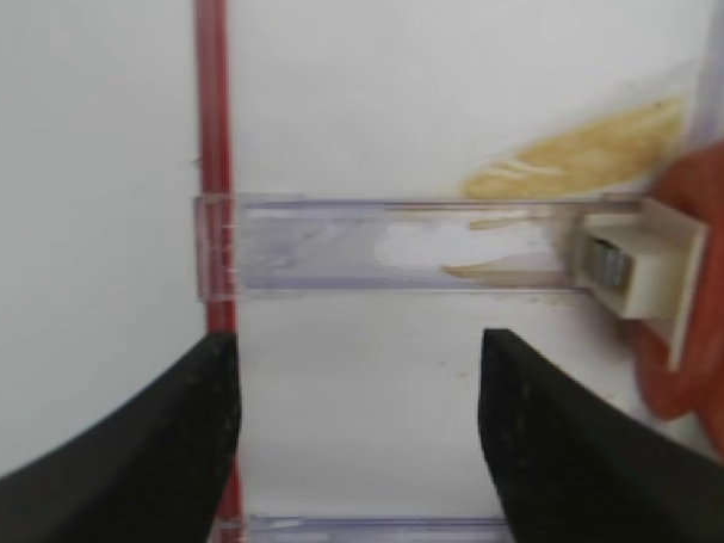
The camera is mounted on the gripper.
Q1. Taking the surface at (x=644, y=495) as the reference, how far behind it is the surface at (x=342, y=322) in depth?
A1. around 161 millimetres

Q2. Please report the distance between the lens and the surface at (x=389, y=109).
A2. around 196 millimetres

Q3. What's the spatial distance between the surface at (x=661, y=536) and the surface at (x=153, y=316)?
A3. around 199 millimetres

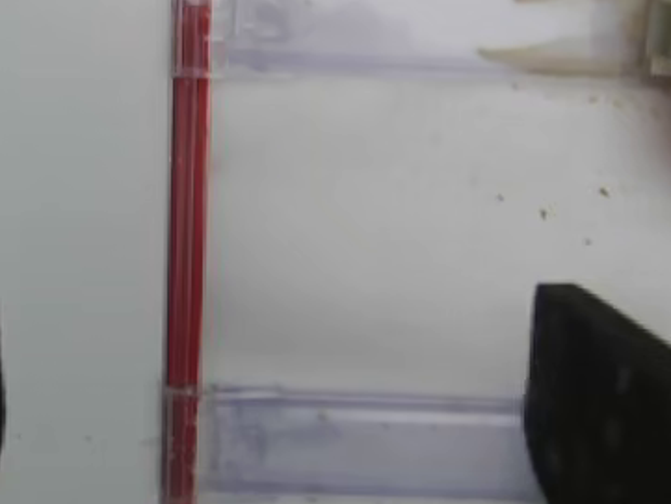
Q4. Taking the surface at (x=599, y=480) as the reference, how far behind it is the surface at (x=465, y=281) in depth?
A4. around 180 millimetres

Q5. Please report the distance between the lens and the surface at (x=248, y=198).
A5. around 271 millimetres

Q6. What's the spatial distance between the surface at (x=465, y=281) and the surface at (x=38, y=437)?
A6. around 143 millimetres

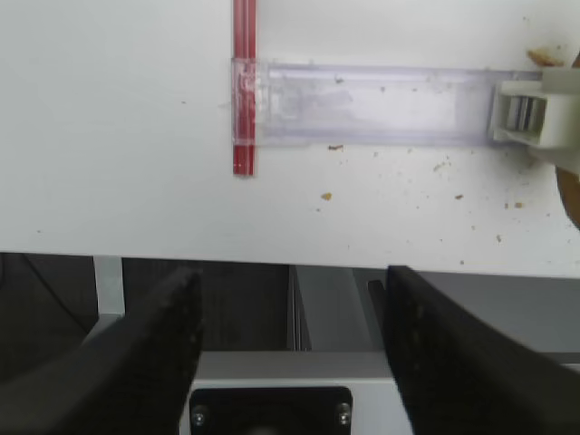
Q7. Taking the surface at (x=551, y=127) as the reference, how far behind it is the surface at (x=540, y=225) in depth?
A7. around 60 millimetres

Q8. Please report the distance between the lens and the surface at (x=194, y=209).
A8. around 229 millimetres

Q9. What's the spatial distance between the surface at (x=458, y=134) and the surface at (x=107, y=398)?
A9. around 196 millimetres

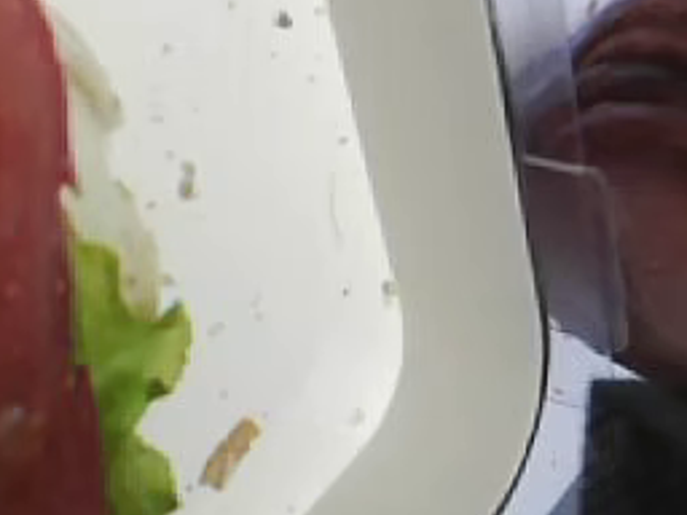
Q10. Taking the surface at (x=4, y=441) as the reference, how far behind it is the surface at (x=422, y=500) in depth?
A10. around 121 millimetres

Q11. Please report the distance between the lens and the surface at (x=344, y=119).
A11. around 215 millimetres

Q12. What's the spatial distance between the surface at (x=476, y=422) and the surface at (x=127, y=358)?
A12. around 102 millimetres

